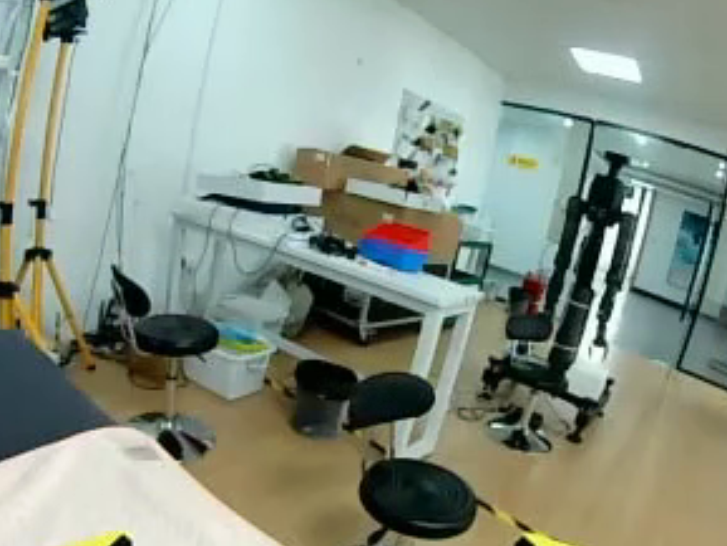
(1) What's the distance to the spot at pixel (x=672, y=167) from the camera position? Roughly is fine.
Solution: 465 cm
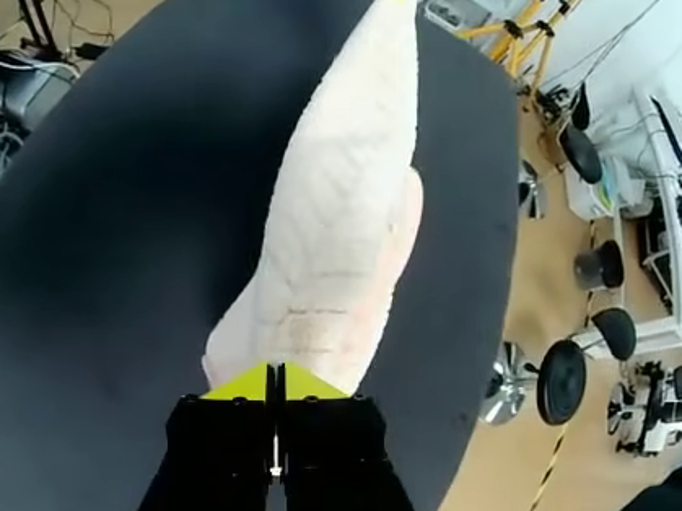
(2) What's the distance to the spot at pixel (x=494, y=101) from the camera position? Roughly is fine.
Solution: 58 cm
